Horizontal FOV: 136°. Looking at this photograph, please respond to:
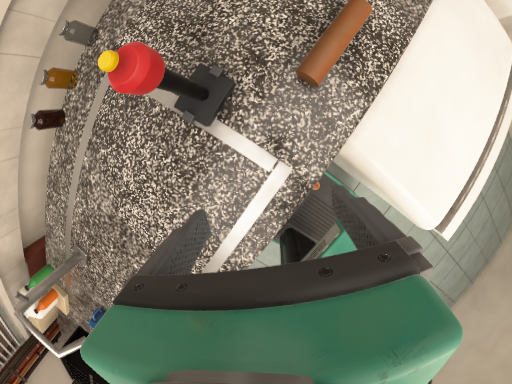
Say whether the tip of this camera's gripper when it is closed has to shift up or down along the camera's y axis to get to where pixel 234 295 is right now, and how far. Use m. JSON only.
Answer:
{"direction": "down", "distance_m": 0.016}

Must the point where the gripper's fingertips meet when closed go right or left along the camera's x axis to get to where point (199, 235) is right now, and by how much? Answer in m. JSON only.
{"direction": "left", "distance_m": 0.056}

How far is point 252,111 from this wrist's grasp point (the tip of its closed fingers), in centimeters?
31.1

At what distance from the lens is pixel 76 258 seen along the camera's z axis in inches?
22.09

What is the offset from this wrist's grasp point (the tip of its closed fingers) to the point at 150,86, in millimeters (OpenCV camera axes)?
(-120, -125, 2)

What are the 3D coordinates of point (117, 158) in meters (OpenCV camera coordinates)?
(-0.367, -0.089, 0.487)

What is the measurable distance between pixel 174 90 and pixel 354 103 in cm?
36.3

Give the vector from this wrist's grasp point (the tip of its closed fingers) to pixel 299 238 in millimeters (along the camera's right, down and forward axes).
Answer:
(225, 236, 954)

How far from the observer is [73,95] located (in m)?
0.44

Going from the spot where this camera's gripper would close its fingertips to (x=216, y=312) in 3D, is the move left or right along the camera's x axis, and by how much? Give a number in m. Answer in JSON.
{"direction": "left", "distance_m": 0.022}

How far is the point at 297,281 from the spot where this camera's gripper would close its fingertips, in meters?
0.12

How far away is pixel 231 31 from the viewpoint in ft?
1.25

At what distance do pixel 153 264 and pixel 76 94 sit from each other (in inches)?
26.13

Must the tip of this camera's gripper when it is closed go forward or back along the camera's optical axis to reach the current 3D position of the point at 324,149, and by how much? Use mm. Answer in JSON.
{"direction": "forward", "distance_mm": 262}

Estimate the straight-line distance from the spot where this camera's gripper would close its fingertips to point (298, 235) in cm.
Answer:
103.3

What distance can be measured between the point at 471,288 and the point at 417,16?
126.64 inches

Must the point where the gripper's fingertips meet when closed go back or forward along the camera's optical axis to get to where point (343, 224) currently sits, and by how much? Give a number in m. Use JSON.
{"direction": "back", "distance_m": 0.035}

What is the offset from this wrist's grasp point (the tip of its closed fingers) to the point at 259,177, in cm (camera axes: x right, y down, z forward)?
(-0.3, -4.8, 29.2)

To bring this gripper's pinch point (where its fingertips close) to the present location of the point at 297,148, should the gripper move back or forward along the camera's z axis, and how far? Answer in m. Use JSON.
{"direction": "forward", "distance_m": 0.266}

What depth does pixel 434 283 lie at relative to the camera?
1.62 meters
